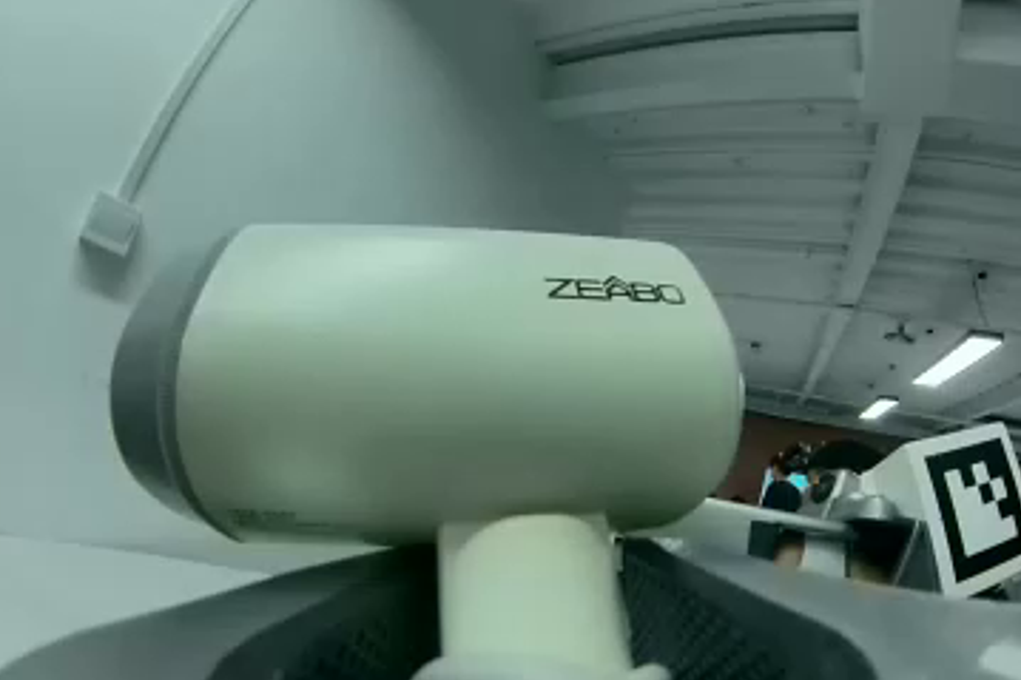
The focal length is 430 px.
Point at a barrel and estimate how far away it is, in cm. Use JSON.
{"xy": [442, 385], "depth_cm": 8.5}
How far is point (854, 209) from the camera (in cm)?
169.0
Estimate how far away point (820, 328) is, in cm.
286.2
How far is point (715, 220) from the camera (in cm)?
220.1
